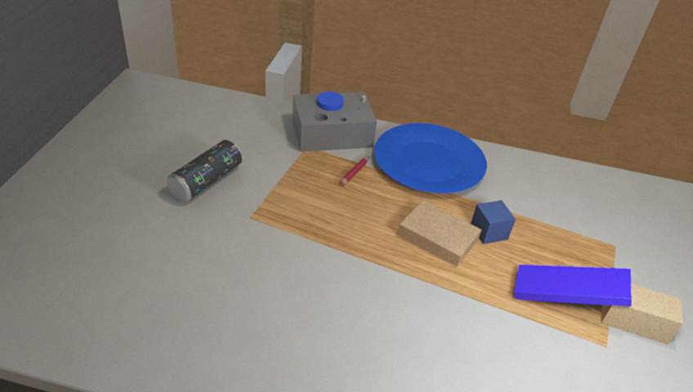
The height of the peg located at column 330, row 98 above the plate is 1 cm.
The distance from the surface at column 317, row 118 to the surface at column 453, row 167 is 27 cm.
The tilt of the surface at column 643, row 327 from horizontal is 90 degrees.
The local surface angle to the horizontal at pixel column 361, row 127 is 90 degrees.
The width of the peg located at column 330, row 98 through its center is 5 cm.
